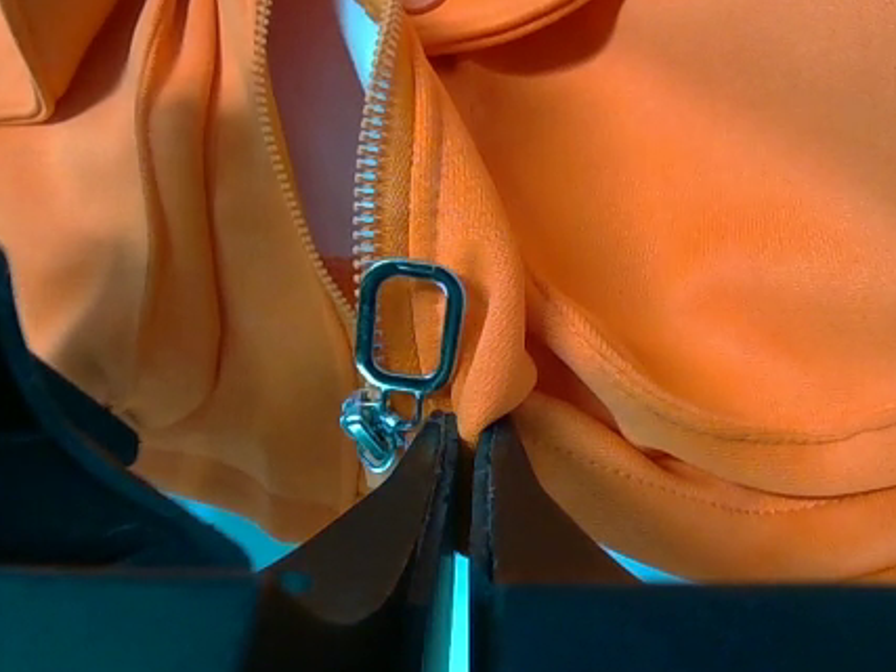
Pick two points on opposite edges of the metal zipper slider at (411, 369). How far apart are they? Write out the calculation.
Physical size ≈ 1.8 cm
Edges: (355, 361), (452, 375)
Size in the image = sqrt((452 - 355)^2 + (375 - 361)^2) = 98 px
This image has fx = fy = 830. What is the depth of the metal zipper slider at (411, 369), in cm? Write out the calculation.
Depth = focal length * physical size / size in the image = 830 * 1.8 / 98 = 15.2 cm
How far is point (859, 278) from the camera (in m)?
0.136
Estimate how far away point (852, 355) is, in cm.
13.8
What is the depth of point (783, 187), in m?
0.145
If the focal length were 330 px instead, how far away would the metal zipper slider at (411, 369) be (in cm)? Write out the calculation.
Depth = focal length * physical size / size in the image = 330 * 1.8 / 98 = 6.1 cm
